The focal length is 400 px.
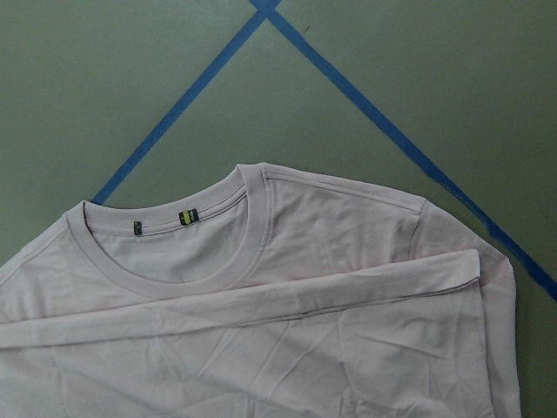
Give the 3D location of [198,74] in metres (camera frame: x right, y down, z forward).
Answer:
(-0.070, -0.116, 0.349)

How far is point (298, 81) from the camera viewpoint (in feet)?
1.09

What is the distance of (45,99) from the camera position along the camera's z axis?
37.8 centimetres

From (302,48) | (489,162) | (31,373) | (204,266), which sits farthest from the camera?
(31,373)

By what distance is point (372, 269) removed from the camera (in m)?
0.33

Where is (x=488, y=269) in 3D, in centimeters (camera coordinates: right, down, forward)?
(16.2, 4.8, 31.2)

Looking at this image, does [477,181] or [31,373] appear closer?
[477,181]

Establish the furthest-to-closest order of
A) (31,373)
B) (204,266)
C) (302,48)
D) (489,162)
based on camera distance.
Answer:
(31,373), (204,266), (302,48), (489,162)

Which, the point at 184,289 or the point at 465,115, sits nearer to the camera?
the point at 465,115

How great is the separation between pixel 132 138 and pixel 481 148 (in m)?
0.29

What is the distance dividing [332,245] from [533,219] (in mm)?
154

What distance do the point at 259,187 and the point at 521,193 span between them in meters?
0.20

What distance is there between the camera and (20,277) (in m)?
0.39

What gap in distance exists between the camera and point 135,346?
37.0cm

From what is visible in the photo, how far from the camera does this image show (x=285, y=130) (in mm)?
337

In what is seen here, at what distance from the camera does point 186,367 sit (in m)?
0.36

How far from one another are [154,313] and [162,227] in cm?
7.8

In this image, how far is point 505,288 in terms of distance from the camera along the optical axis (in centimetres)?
31.0

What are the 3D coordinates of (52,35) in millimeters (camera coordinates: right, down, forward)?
(-212, -161, 375)

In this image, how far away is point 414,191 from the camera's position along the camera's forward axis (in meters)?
0.32

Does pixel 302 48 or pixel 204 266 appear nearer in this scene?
pixel 302 48

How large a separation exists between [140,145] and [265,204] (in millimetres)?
126

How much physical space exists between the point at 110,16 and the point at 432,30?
278 millimetres
